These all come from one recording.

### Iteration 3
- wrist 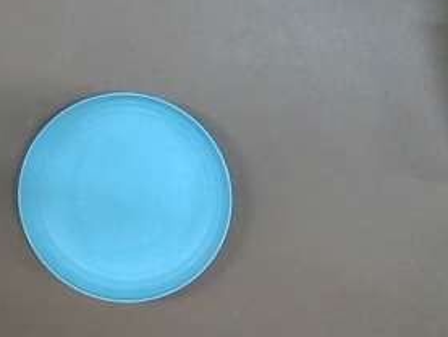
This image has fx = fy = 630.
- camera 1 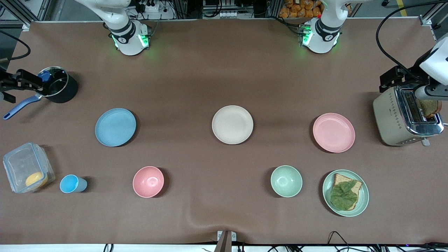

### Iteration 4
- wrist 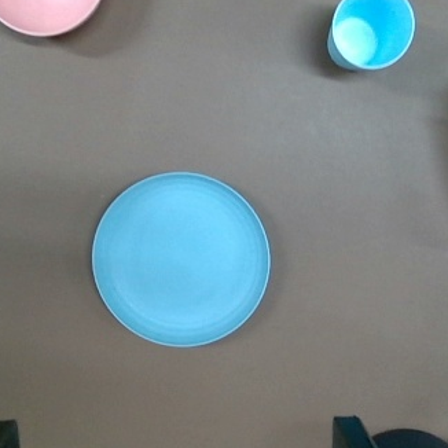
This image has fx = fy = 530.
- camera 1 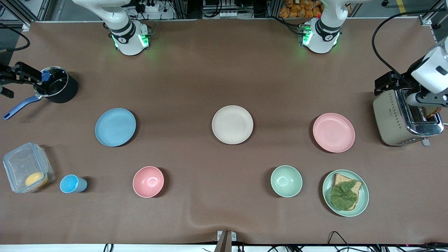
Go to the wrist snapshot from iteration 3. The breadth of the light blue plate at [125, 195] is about 8 in.
